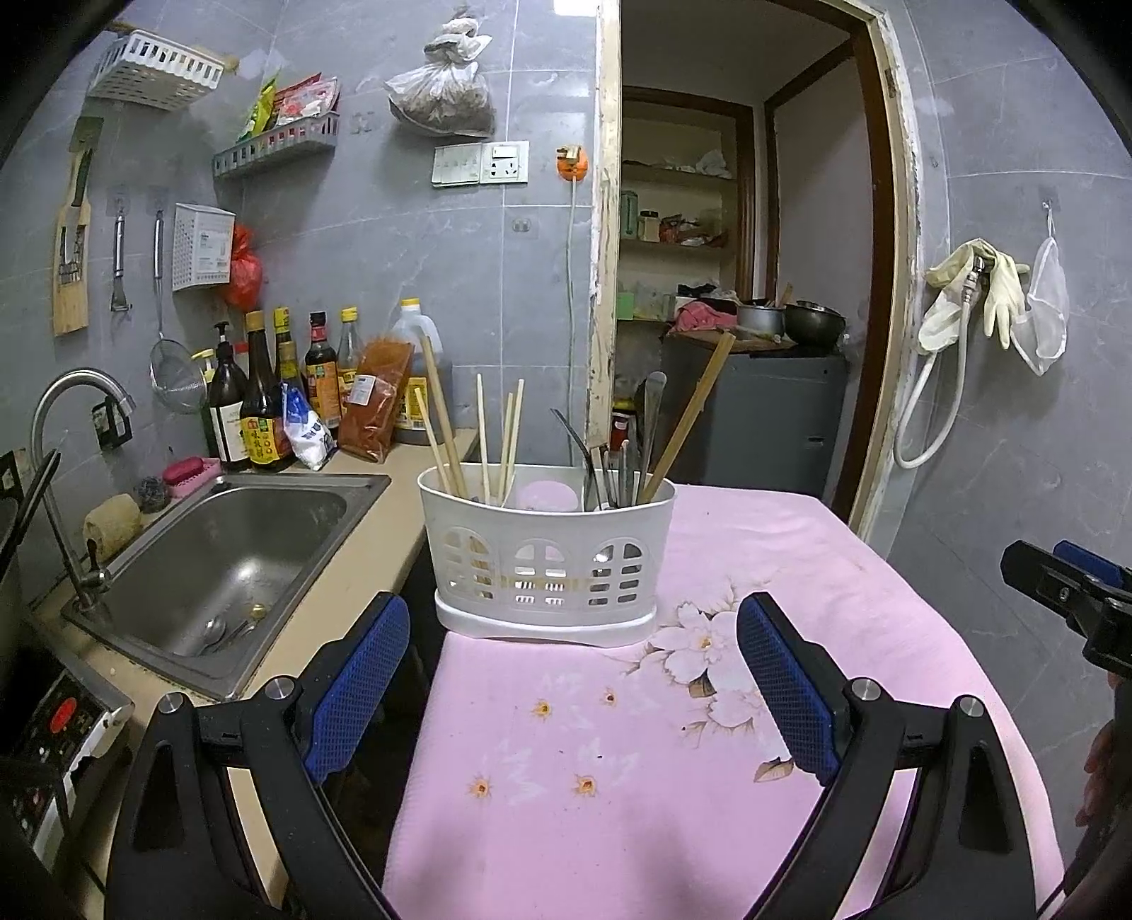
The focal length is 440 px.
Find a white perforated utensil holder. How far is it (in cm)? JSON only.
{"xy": [575, 576], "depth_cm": 29.5}
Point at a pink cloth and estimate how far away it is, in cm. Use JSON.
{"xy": [575, 780], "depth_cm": 21.5}
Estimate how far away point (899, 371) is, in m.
0.751
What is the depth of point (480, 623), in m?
0.323
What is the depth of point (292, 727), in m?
0.058
